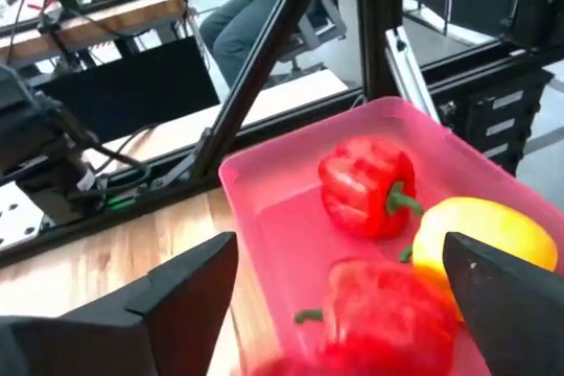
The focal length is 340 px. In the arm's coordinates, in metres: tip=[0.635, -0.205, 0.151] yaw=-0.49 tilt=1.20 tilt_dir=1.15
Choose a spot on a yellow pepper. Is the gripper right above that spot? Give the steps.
Yellow pepper: pixel (490, 222)
Spot straight below the gripper: (367, 359)
Gap right in the image ≈ 0.084 m
Gap up in the image ≈ 0.071 m
Image right, in the arm's axes = (cos(yaw), sin(yaw)) = (cos(-0.49), sin(-0.49)) = (0.882, -0.471)
Image up, in the arm's axes = (-sin(yaw), cos(yaw)) = (0.471, 0.882)
Move = gap right × image right + gap up × image up = 0.084 × (0.882, -0.471) + 0.071 × (0.471, 0.882) = (0.108, 0.023) m
Goal = tip + move = (0.635, -0.205) + (0.108, 0.023) = (0.743, -0.182) m
Length of the move = √(0.108² + 0.023²) = 0.110 m
Lined up (within 0.02 m)? 0.110 ≥ 0.02, so no
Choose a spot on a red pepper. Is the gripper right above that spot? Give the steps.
Red pepper: pixel (379, 314)
Spot straight below the gripper: (367, 359)
Gap right in the image ≈ 0.008 m
Gap up in the image ≈ 0.020 m
Image right, in the arm's axes = (cos(yaw), sin(yaw)) = (cos(-0.49), sin(-0.49)) = (0.882, -0.471)
Image up, in the arm's axes = (-sin(yaw), cos(yaw)) = (0.471, 0.882)
Move = gap right × image right + gap up × image up = 0.008 × (0.882, -0.471) + 0.020 × (0.471, 0.882) = (0.016, 0.014) m
Goal = tip + move = (0.635, -0.205) + (0.016, 0.014) = (0.651, -0.191) m
Length of the move = √(0.016² + 0.014²) = 0.021 m
Lined up (within 0.02 m)? 0.021 ≥ 0.02, so no
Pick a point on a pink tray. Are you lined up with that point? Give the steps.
Pink tray: pixel (291, 224)
Spot straight below the gripper: (367, 359)
Gap right in the image ≈ -0.059 m
Gap up in the image ≈ 0.150 m
Image right, in the arm's axes = (cos(yaw), sin(yaw)) = (cos(-0.49), sin(-0.49)) = (0.882, -0.471)
Image up, in the arm's axes = (-sin(yaw), cos(yaw)) = (0.471, 0.882)
Move = gap right × image right + gap up × image up = -0.059 × (0.882, -0.471) + 0.150 × (0.471, 0.882) = (0.019, 0.160) m
Goal = tip + move = (0.635, -0.205) + (0.019, 0.160) = (0.654, -0.045) m
Length of the move = √(0.019² + 0.160²) = 0.161 m
Lined up (within 0.02 m)? 0.161 ≥ 0.02, so no
